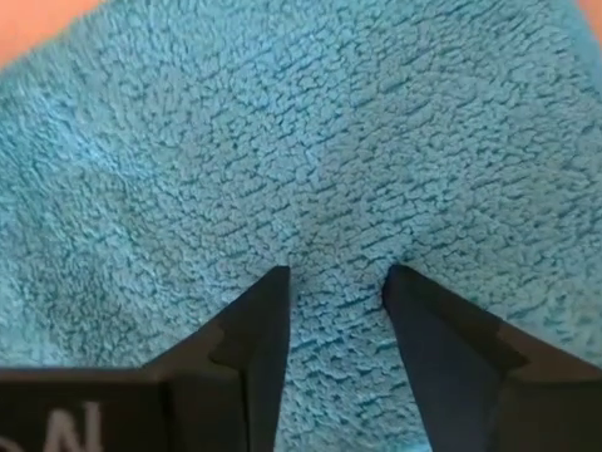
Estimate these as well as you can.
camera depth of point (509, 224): 0.11 m
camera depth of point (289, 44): 0.12 m
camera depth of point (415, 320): 0.09 m
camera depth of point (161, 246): 0.12 m
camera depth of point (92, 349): 0.13 m
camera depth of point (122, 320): 0.12 m
